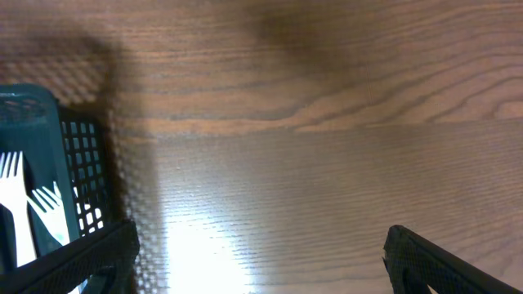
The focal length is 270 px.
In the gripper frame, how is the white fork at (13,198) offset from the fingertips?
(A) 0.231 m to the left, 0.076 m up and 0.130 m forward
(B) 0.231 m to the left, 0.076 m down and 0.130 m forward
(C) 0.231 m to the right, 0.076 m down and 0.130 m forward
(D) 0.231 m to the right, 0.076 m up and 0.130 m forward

B

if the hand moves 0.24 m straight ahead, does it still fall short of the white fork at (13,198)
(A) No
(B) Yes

A

